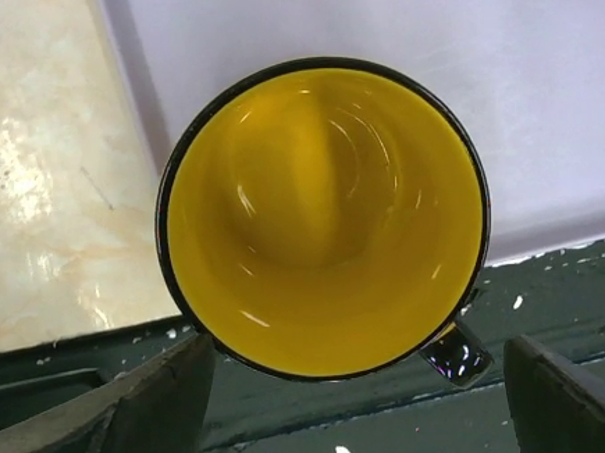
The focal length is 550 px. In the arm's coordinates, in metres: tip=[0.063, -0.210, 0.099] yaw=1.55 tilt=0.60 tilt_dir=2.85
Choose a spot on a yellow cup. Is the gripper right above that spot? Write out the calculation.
Yellow cup: pixel (324, 206)
Spot straight below the gripper: (335, 292)
Gap right in the picture ≈ -0.002 m
Gap up in the picture ≈ 0.029 m
Picture right, in the arm's axes = (cos(yaw), sin(yaw)) = (cos(1.55), sin(1.55)) = (0.021, 1.000)
Picture up, in the arm's axes = (-sin(yaw), cos(yaw)) = (-1.000, 0.021)
Move = gap right × picture right + gap up × picture up = -0.002 × (0.021, 1.000) + 0.029 × (-1.000, 0.021) = (-0.029, -0.001) m
Target = tip + move = (0.063, -0.210) + (-0.029, -0.001) = (0.034, -0.211) m
Length of the move = √((-0.029)² + (-0.001)²) = 0.029 m
Lined up (within 0.02 m)? 0.029 ≥ 0.02, so no
